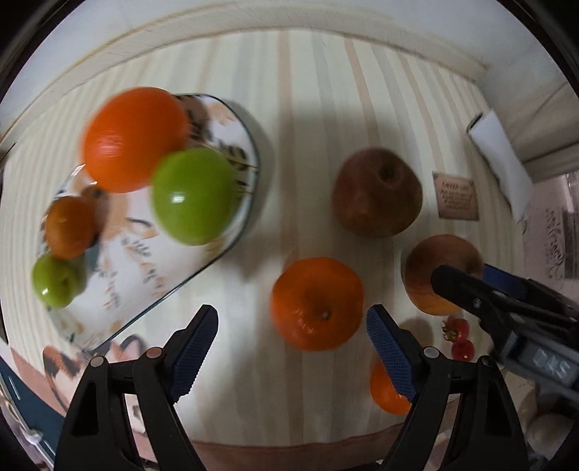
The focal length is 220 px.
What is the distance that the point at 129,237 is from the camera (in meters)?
0.151

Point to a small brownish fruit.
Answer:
(71, 226)

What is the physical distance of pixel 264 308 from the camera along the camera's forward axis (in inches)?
6.48

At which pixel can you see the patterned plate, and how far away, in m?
[231,232], 0.140 m

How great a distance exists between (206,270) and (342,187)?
11.7cm

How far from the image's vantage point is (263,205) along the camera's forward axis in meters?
0.168

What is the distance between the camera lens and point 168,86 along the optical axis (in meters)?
0.167

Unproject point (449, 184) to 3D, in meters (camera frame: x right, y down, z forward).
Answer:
(0.168, -0.064, 0.185)

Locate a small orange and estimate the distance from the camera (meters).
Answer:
(316, 302), 0.123 meters

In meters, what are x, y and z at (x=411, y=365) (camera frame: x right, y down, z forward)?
(0.044, 0.044, 0.064)

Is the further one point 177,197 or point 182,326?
point 182,326

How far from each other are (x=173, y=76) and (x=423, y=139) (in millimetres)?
282

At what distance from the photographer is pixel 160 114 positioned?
0.102 meters

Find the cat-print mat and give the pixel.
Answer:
(60, 362)

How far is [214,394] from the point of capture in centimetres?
15.7

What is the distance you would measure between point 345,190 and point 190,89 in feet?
0.618

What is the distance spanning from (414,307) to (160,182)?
217 mm

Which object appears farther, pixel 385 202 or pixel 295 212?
pixel 295 212

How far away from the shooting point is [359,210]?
128 mm

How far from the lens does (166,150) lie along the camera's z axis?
114 millimetres

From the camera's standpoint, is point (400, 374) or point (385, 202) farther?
point (385, 202)
